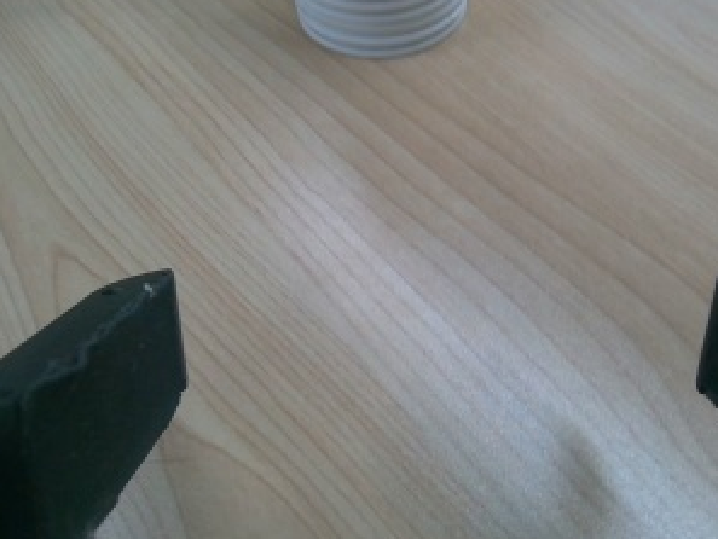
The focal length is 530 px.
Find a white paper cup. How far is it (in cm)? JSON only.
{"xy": [378, 10], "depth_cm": 19.0}
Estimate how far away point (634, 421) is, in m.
0.132
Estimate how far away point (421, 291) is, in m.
0.154
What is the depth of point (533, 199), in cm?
16.9
